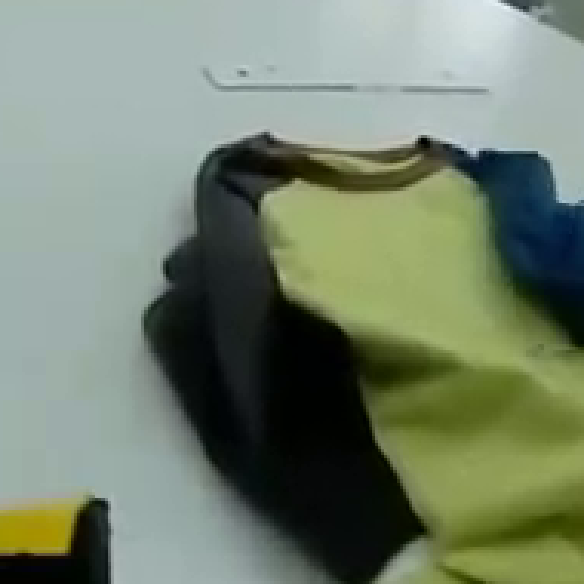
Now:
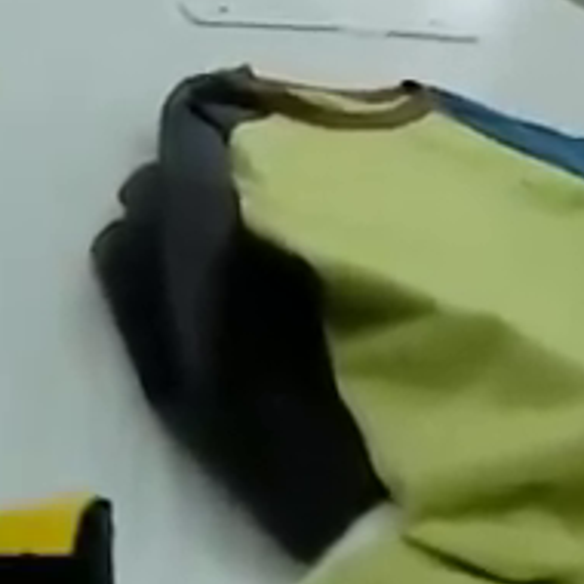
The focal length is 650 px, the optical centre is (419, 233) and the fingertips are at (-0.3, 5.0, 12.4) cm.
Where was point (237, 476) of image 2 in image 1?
[291, 518]
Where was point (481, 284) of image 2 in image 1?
[496, 338]
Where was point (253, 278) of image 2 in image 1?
[293, 343]
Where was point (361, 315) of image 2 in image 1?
[392, 372]
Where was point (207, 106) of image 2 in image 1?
[235, 176]
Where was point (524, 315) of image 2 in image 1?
[536, 364]
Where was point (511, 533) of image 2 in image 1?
[533, 558]
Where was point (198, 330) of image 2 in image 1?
[248, 392]
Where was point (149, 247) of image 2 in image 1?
[198, 319]
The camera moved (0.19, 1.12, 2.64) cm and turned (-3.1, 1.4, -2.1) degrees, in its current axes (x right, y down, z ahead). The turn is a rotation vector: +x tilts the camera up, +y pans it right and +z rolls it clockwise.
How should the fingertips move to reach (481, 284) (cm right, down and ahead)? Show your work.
In image 1: (496, 338)
Lens distortion: too large to triangulate
Depth by eye ≈ 22.7 cm
Right of the camera = (x - centre x) × depth / focal length = (481 - 419) × 22.7 / 650 = 2.2 cm
Down from the camera = (y - centre y) × depth / focal length = (284 - 233) × 22.7 / 650 = 1.8 cm
Offset = (right, down, depth) - fingertips = (2.2, 1.8, 22.7) - (-0.3, 5.0, 12.4) = (2.5, -3.2, 10.3) cm
If I closed now, would that point be between the fingertips? no
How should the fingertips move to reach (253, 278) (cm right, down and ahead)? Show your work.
In image 1: (293, 343)
Lens distortion: small
Corrected for the turn = (293, 343) rotated by (3.1, -1.4, 2.1) degrees = (274, 303)
Shift in y = 303 - 278 = 25 px
Pixels from centre = 303 - 233 = 70 px
Depth = (focal length × move down - pixels from centre × move ahead) / shift = (650 × 1.12 - 70 × 2.64) / 25 = (728 - 184.8) / 25 = 543.2 / 25 = 21.7 cm
Right of the camera ≈ -5.7 cm
Down from the camera ≈ 1.5 cm
Offset = (right, down, depth) - fingertips = (-5.7, 1.5, 21.7) - (-0.3, 5.0, 12.4) = (-5.4, -3.5, 9.3) cm
If I closed now, would that point be between the fingertips? no
